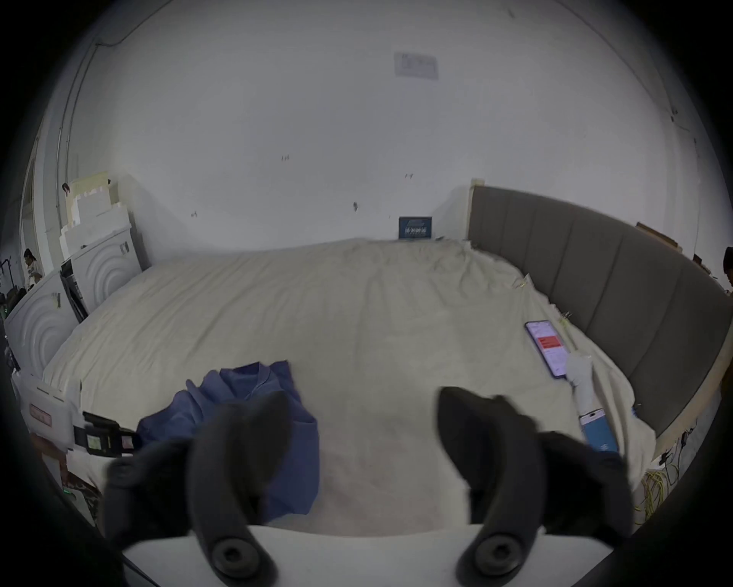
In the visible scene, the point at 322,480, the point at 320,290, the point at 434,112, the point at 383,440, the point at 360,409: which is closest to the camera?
the point at 322,480

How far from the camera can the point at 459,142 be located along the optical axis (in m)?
0.867

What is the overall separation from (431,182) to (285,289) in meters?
0.868

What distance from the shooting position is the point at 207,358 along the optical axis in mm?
373

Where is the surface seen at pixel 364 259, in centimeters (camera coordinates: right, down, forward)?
(-0.9, -13.1, 81.3)

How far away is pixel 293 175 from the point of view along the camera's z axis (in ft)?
3.081

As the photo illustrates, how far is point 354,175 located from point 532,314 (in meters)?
0.943

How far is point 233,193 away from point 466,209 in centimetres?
127.1

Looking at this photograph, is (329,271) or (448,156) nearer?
(329,271)

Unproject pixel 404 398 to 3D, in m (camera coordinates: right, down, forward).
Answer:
(0.059, 0.164, 0.314)

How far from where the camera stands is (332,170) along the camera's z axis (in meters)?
0.942

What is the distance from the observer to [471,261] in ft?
2.379

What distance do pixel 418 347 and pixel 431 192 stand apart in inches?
35.11

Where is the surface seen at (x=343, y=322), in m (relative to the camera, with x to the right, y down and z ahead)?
(-0.054, 0.064, 0.485)

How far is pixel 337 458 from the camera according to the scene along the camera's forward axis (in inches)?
9.16

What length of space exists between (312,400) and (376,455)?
13.3 centimetres

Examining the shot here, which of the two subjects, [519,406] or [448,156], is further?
[448,156]

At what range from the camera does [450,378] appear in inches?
13.29

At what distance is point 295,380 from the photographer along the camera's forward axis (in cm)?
34.6

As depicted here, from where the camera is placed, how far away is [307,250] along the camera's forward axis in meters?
0.968

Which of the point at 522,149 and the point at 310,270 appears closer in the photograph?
the point at 310,270

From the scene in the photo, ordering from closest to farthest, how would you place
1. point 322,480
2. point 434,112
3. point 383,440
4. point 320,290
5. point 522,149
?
point 322,480, point 383,440, point 320,290, point 434,112, point 522,149

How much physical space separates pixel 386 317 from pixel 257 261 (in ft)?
2.190
